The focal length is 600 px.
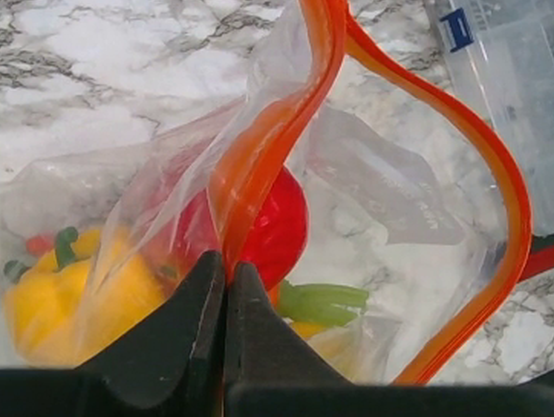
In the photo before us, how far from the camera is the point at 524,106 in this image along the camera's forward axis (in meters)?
0.438

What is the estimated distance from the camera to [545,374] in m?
0.472

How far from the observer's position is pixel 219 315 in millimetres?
107

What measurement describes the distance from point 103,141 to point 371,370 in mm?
228

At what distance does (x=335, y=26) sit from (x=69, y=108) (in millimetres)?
234

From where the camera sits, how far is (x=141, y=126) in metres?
0.369

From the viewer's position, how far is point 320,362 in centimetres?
8.5

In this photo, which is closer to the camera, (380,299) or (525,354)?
(380,299)

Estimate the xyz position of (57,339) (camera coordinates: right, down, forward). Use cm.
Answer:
(-9.7, 5.8, 25.9)

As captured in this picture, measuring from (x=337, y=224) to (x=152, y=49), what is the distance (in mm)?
169

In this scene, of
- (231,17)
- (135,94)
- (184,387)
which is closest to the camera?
(184,387)

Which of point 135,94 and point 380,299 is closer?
point 135,94

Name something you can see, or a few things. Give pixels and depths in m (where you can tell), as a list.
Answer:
- bag (369,170)
- yellow pepper (65,302): 0.262 m
- red tomato (270,227): 0.264 m

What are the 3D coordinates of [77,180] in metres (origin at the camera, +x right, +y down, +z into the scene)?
(-0.119, -0.017, 0.351)

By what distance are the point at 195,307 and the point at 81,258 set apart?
0.621 feet

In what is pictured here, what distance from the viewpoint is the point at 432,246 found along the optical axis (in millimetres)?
442

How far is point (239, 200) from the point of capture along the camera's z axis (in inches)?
5.23

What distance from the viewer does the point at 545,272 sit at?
1.579ft
